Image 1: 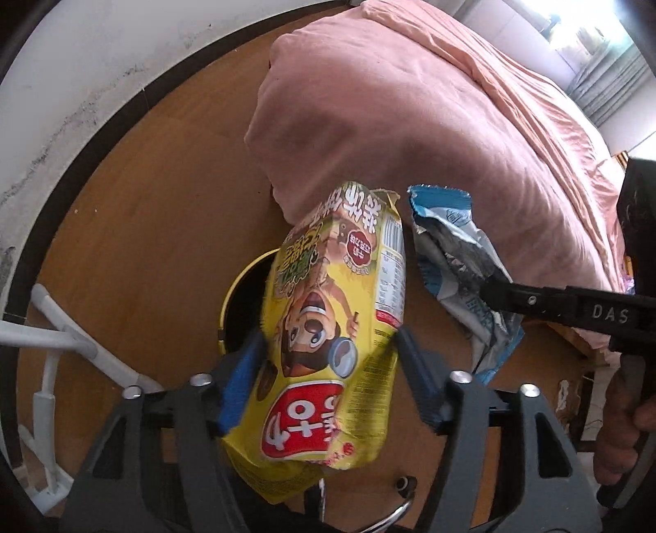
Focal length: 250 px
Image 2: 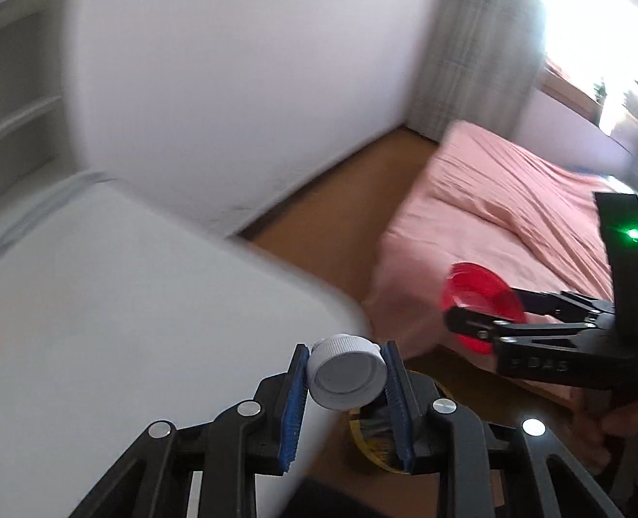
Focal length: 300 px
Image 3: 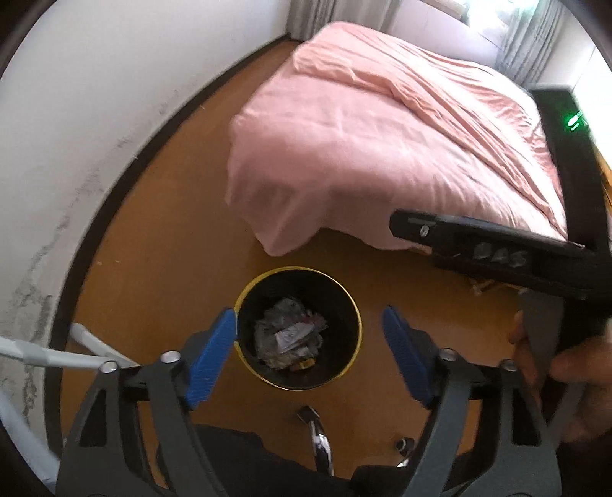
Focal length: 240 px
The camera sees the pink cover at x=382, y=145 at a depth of 408 millimeters.
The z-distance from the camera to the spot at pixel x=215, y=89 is 1096 millimeters.
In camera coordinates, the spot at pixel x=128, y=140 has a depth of 633 millimeters.
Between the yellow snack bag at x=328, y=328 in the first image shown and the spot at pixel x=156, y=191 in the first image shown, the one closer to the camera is the yellow snack bag at x=328, y=328 in the first image shown.
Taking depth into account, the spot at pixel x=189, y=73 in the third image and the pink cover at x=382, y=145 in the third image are 1049 millimeters apart.
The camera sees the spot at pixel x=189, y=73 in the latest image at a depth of 800 millimeters.
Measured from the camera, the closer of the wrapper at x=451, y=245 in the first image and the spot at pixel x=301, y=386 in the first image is the spot at pixel x=301, y=386 in the first image.
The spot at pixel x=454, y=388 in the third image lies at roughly 61 millimeters from the camera.
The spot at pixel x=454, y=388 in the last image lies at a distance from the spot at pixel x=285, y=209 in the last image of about 384 millimeters.
